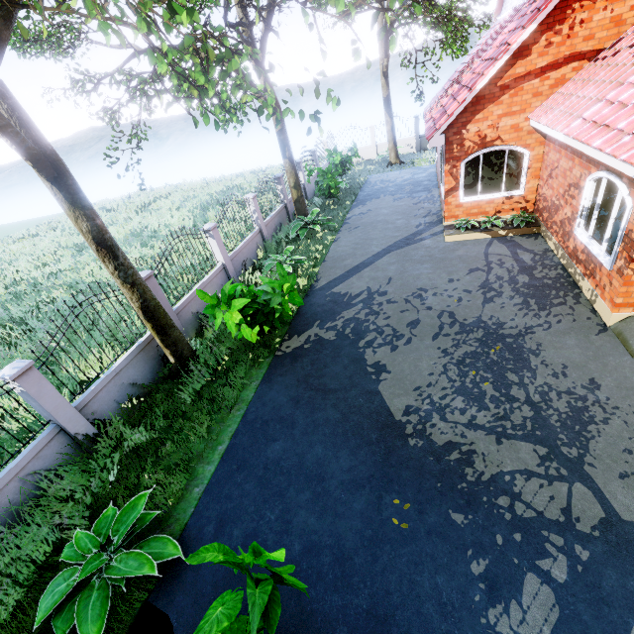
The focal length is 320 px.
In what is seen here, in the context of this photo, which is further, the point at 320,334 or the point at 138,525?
the point at 320,334

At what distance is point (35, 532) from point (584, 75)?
610 inches

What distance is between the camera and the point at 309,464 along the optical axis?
5.61 m

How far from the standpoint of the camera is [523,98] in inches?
368

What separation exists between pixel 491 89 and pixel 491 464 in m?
10.4

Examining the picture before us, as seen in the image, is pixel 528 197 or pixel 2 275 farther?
pixel 2 275

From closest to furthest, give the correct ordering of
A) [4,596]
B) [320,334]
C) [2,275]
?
[4,596] < [320,334] < [2,275]

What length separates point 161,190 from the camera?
34.3 m

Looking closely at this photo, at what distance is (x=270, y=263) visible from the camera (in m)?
11.8

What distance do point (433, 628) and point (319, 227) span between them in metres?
12.9

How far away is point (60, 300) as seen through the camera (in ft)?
45.2

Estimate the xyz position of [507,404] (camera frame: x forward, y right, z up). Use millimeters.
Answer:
(5711, 3435, -1579)

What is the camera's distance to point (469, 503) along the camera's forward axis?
4.57 meters

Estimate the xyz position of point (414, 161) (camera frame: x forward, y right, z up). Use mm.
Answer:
(22906, 7051, 11203)

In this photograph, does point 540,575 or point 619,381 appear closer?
point 540,575

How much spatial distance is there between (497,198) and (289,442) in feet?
35.1

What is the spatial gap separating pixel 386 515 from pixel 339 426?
1.75 m

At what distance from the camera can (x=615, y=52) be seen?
7711 mm

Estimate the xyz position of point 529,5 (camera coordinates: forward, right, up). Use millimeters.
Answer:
(9664, 6478, 9498)

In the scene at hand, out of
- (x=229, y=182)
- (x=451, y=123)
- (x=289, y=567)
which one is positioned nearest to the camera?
(x=289, y=567)

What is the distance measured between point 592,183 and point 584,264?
181 centimetres

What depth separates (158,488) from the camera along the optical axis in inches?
220

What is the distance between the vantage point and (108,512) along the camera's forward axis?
5.09 metres
